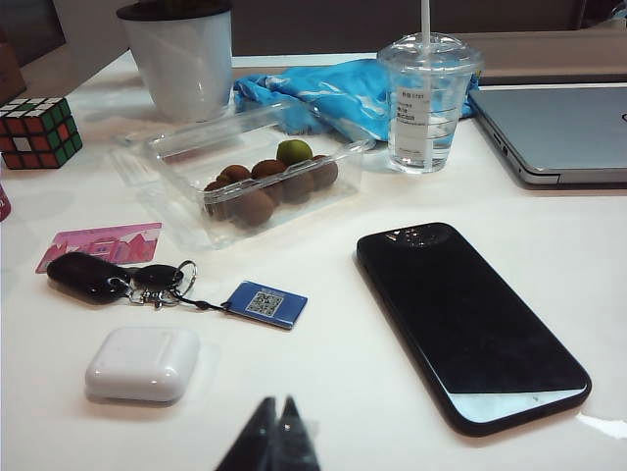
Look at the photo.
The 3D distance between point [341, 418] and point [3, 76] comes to one hundred eighteen centimetres.
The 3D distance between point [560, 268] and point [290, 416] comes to twenty-two centimetres.
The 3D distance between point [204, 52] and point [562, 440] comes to fifty centimetres.
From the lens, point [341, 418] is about twenty-three centimetres away.
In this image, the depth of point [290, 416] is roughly twenty-three centimetres.
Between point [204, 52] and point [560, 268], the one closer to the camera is point [560, 268].
